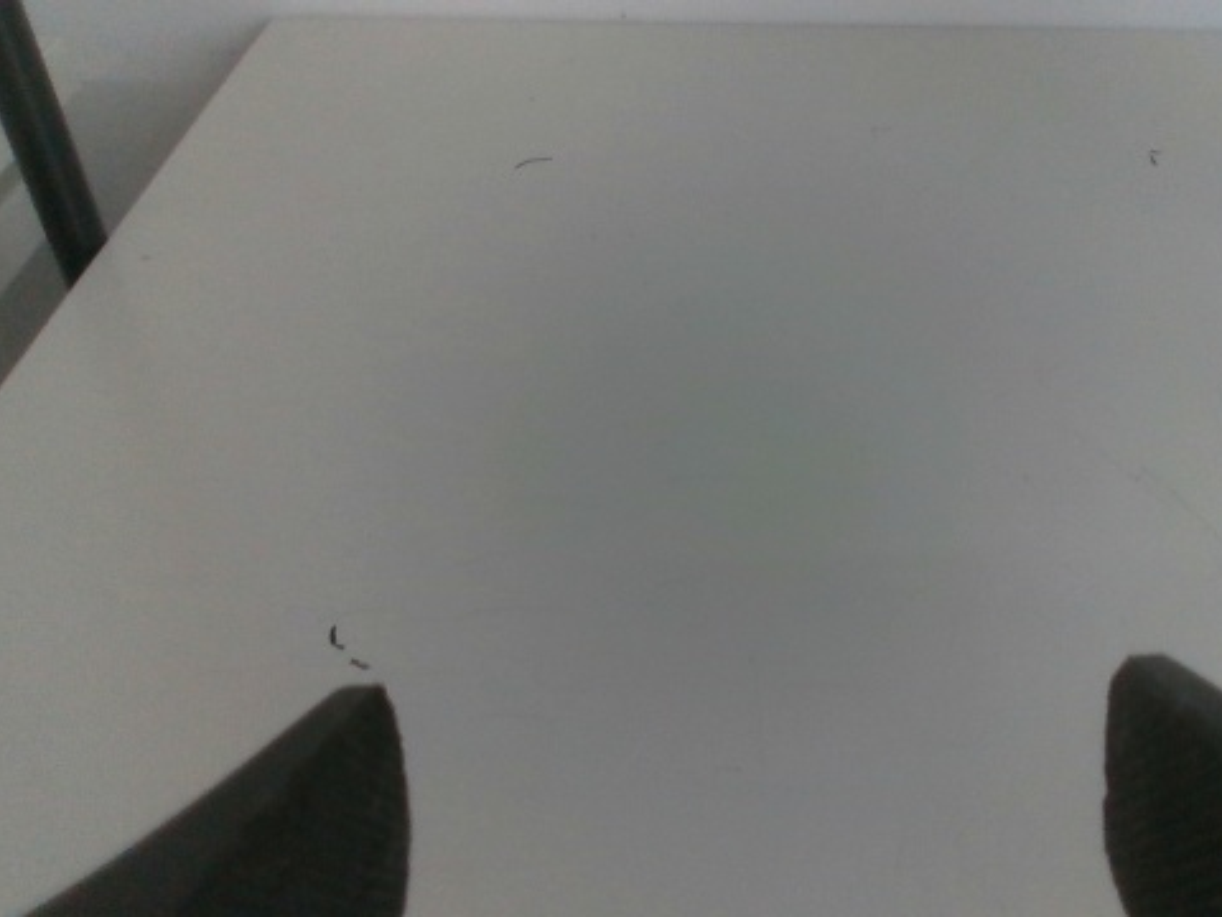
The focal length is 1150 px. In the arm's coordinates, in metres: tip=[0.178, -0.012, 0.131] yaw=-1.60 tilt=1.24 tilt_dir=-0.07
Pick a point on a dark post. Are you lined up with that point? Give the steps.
Dark post: pixel (29, 128)
Where the gripper would land if it went straight down: below the image
Offset right in the image ~ -0.224 m
Offset up in the image ~ 0.292 m
Image right, in the arm's axes = (cos(yaw), sin(yaw)) = (cos(-1.60), sin(-1.60)) = (-0.029, -1.000)
Image up, in the arm's axes = (-sin(yaw), cos(yaw)) = (1.000, -0.029)
Move = offset right * image right + offset up * image up = -0.224 * (-0.029, -1.000) + 0.292 * (1.000, -0.029) = (0.298, 0.216) m
New position = tip + move = (0.178, -0.012) + (0.298, 0.216) = (0.476, 0.204) m
Distance to move = sqrt(0.298**2 + 0.216**2) = 0.368 m
Lined up (within 0.02 m)? 0.368 >= 0.02, so no
